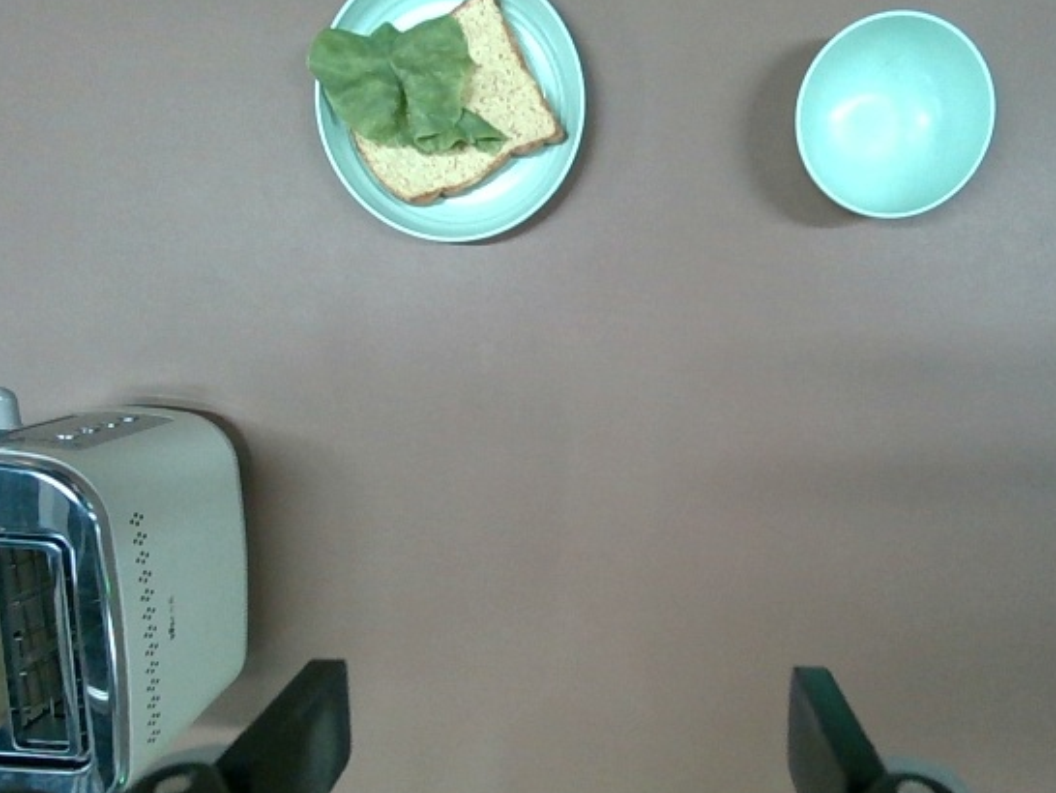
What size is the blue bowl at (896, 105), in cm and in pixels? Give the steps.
Real size ≈ 13.6 cm
Opposite edges: (826, 45), (964, 183)
Size in pixels = √((964 − 826)² + (183 − 45)²) = 195 px
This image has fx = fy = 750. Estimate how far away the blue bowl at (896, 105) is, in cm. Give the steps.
Distance from the camera = focal length × real size / size in pixels = 750 × 13.6 / 195 = 52.3 cm
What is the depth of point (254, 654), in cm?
66.1
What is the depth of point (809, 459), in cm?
61.0
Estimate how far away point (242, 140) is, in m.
0.578
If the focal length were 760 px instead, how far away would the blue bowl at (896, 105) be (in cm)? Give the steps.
Distance from the camera = focal length × real size / size in pixels = 760 × 13.6 / 195 = 53.0 cm
